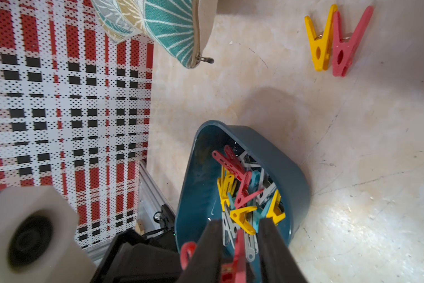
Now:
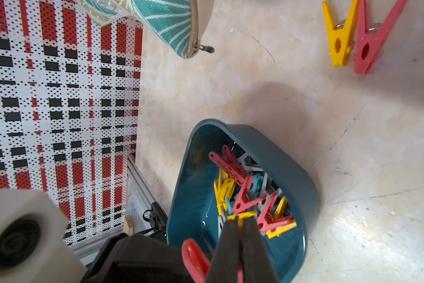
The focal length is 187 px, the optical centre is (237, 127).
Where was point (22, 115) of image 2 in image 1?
[48, 125]
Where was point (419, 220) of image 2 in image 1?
[394, 202]
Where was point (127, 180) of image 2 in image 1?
[138, 185]
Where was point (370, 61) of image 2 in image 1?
[344, 65]
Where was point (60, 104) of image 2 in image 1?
[80, 114]
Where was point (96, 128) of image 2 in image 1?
[112, 135]
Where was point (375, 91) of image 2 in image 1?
[352, 91]
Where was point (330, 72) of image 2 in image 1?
[314, 76]
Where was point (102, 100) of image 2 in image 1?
[117, 110]
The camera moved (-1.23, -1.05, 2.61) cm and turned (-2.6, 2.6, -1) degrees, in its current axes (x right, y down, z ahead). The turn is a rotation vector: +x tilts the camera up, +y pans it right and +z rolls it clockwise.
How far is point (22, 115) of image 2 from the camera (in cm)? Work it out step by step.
In image 1: (48, 125)
Lens distortion: small
Without the rotation = (48, 125) rotated by (2.6, -2.6, 1) degrees = (30, 113)
Shift in x = 30 − 22 = 8 px, too small to triangulate
Depth by eye ≈ 40.4 cm
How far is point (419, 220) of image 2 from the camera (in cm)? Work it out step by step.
In image 1: (394, 202)
Lens distortion: small, but non-square pixels can throw off triangulation
Depth by eye ≈ 14.0 cm
